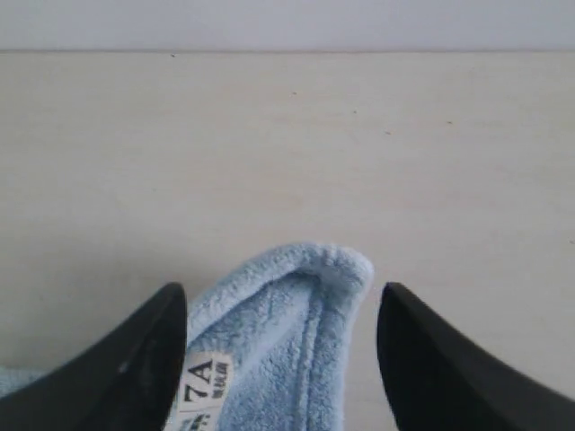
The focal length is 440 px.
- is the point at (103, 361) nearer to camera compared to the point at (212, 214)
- yes
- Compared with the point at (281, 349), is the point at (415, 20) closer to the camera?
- no
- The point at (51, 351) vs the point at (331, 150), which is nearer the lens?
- the point at (51, 351)
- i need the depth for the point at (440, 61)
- ~32 centimetres
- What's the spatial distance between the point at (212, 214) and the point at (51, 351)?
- ~11 centimetres
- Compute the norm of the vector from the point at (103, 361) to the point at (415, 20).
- ~29 centimetres
